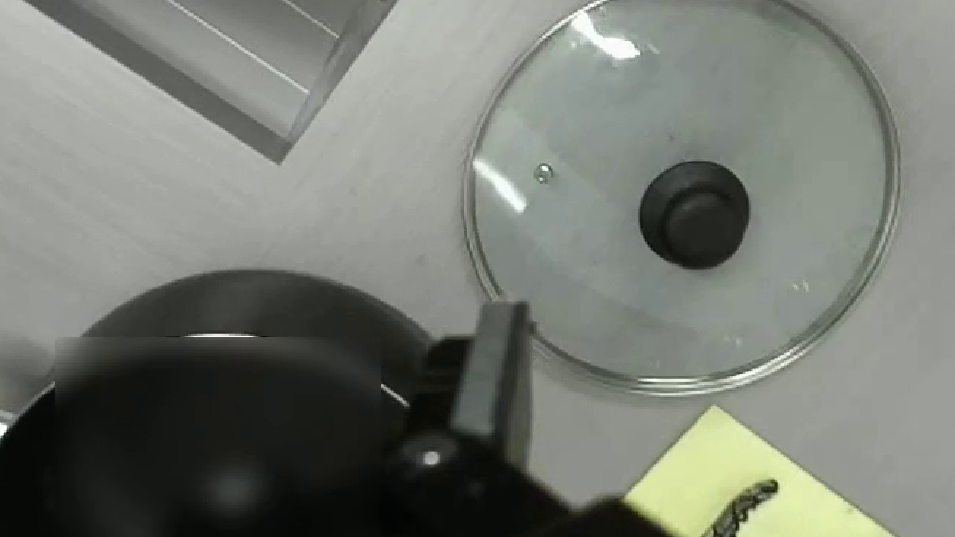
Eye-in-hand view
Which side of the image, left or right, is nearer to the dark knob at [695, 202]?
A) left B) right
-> B)
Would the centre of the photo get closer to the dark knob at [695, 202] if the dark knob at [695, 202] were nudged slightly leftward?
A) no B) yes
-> B)
